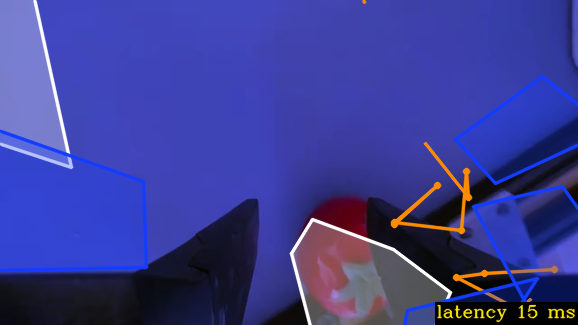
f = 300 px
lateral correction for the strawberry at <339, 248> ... Right 1.5 cm.
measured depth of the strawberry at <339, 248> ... 15.4 cm.
